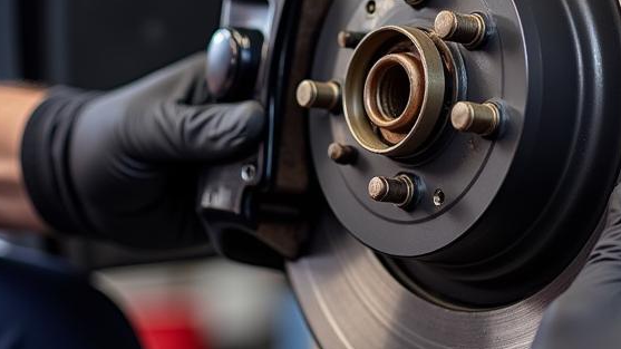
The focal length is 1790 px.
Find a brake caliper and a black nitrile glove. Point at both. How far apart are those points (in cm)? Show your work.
Brake caliper: pixel (265, 69), depth ≈ 82.7 cm
Black nitrile glove: pixel (134, 155), depth ≈ 90.6 cm
Offset in the image plane ≈ 8.8 cm
Depth offset = 90.6 − 82.7 = 7.9 cm
Straight-line distance = √(offset in the image plane² + depth offset²) = √(8.8² + 7.9²) = 11.8 cm
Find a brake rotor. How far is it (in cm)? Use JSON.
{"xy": [562, 69], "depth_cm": 73.0}
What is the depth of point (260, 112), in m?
0.826
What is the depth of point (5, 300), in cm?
99.6
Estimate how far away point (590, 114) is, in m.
0.733
